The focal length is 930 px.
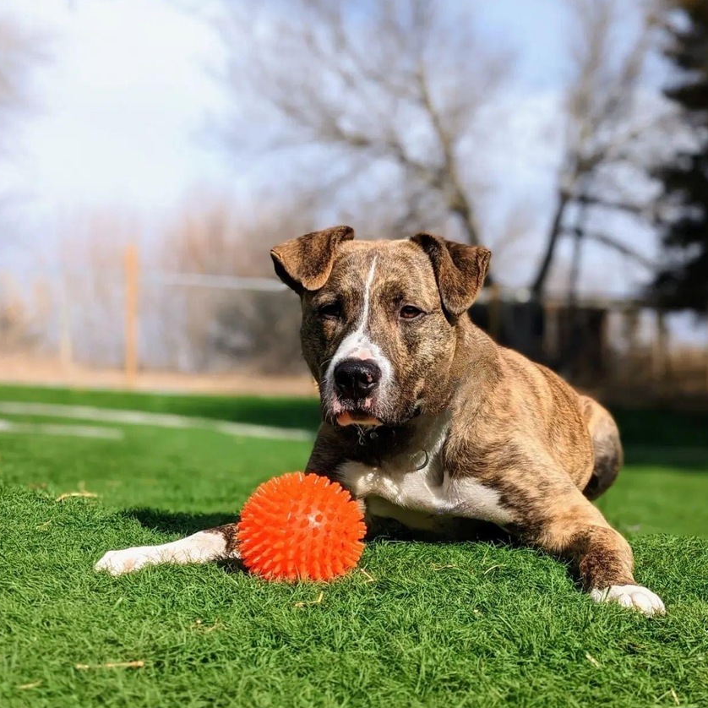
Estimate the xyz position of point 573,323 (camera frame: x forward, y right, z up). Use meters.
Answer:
(24.86, 5.86, 0.82)

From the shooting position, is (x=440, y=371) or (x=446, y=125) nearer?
(x=440, y=371)

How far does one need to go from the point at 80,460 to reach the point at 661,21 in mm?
21626

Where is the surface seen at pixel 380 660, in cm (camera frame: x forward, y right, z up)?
(268, 8, -89)

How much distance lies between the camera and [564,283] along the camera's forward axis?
30.6 m

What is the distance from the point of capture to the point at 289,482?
3544mm

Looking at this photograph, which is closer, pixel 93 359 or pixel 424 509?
pixel 424 509

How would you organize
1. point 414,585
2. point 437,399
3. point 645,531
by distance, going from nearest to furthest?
point 414,585 < point 437,399 < point 645,531

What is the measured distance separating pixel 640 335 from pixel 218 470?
62.1 ft

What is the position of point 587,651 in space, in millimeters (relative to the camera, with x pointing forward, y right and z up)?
(2795, 708, -903)

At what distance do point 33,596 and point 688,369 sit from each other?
2340cm

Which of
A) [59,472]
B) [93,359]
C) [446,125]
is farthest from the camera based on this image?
[446,125]

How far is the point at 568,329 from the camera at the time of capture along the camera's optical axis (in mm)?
24882

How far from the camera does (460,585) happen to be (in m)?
3.37

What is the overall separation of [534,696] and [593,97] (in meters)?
27.0

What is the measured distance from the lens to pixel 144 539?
4009 millimetres

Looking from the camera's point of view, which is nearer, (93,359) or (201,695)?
(201,695)

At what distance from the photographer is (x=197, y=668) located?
8.40 feet

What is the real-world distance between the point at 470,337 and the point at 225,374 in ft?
64.8

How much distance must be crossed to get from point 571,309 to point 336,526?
22.3 meters

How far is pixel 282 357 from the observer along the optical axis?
24.6 metres

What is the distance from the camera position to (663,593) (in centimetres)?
363

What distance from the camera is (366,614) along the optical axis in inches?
119
